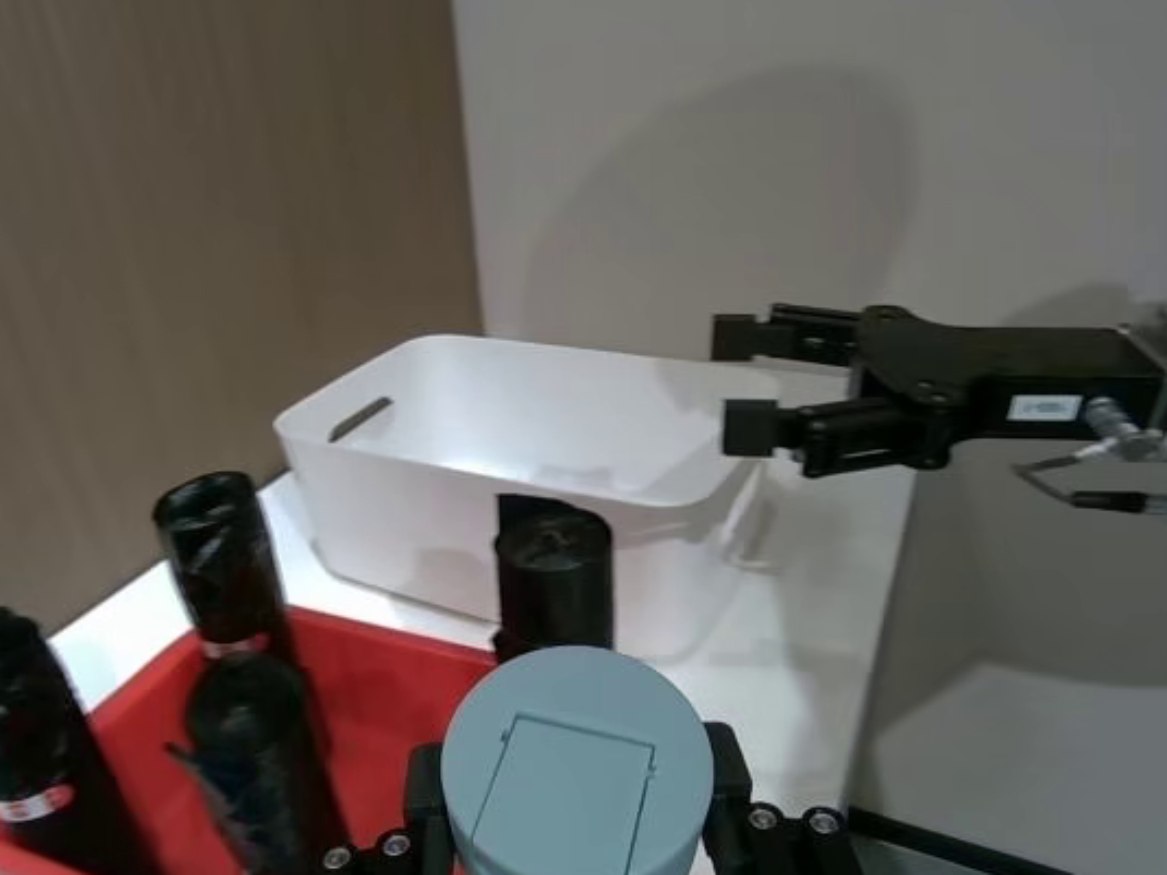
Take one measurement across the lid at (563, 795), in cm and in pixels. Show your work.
Real span ≈ 4.8 cm
Edge pixels: (450, 810), (712, 777)
Span in the image = √((712 - 450)² + (810 - 777)²) = 264 px
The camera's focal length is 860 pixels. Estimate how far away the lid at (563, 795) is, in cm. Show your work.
Depth = focal length · real span / span in the image = 860 · 4.8 / 264 = 15.6 cm
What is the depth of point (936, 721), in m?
1.03
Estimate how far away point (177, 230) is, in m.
0.61
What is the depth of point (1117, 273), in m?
0.71
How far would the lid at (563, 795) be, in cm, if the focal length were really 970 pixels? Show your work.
Depth = focal length · real span / span in the image = 970 · 4.8 / 264 = 17.6 cm
